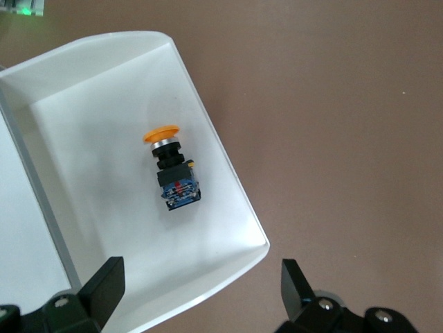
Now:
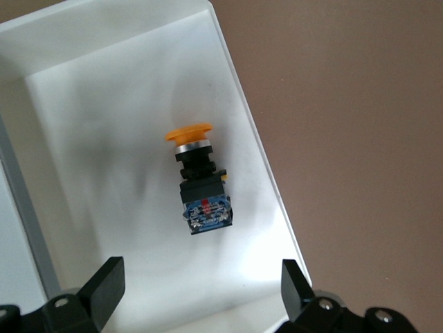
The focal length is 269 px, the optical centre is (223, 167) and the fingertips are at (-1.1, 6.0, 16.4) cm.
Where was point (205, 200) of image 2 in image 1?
[177, 183]
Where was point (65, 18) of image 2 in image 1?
[61, 58]
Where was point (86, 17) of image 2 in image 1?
[76, 56]
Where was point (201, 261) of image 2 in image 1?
[179, 234]
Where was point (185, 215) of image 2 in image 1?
[163, 196]
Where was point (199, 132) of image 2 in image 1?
[168, 131]
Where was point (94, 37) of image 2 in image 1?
[83, 70]
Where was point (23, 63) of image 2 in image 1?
[30, 93]
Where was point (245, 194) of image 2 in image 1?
[210, 178]
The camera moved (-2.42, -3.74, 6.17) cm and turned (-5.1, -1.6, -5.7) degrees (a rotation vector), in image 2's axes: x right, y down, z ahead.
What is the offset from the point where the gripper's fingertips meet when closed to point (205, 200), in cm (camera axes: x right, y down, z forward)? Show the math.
Match in image 1: (177, 183)
Lens distortion: small
Corrected for the turn = (177, 183) rotated by (5.1, 1.6, 5.7) degrees = (185, 155)
Parallax in y = 155 - 200 = -45 px
Pixels from centre = 155 - 167 = -12 px
Depth = (focal length * move down - pixels from centre * move ahead) / parallax = (269 * (-3.74) - (-12) * 6.17) / (-45) = (-1006.06 - (-74.04)) / (-45) = -932.02 / (-45) = 20.7 cm
Right of the camera = (x - centre x) * depth / focal length = (205 - 223) * 20.7 / 269 = -1.4 cm
Down from the camera = (y - centre y) * depth / focal length = (200 - 167) * 20.7 / 269 = 2.5 cm
Offset = (right, down, depth) - fingertips = (-1.4, 2.5, 20.7) - (-1.1, 6.0, 16.4) = (-0.3, -3.5, 4.3) cm
Between the fingers? no
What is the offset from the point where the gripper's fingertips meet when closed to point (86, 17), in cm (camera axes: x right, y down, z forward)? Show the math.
Match in image 1: (76, 56)
Lens distortion: small
Corrected for the turn = (76, 56) rotated by (5.1, 1.6, 5.7) degrees = (93, 14)
Parallax in x = 93 - 86 = 7 px, too small to triangulate
Depth ≈ 19.2 cm
Right of the camera ≈ -9.9 cm
Down from the camera ≈ -10.8 cm
Offset = (right, down, depth) - fingertips = (-9.9, -10.8, 19.2) - (-1.1, 6.0, 16.4) = (-8.8, -16.8, 2.8) cm
Between the fingers? no
